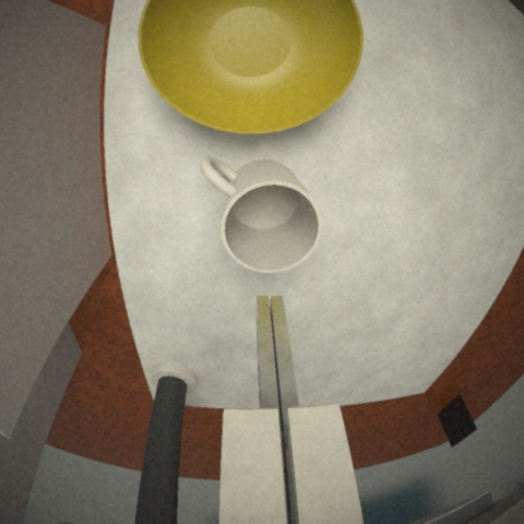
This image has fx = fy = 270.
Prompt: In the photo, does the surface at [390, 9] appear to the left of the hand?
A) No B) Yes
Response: A

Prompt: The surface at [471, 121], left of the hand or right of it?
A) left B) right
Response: B

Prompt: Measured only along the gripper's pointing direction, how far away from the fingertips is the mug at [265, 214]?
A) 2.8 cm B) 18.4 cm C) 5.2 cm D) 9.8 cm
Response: B

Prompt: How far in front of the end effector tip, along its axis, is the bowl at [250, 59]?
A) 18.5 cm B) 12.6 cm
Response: A

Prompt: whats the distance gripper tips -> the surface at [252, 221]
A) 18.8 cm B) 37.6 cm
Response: A

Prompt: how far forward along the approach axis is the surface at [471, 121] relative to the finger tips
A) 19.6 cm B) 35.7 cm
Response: A

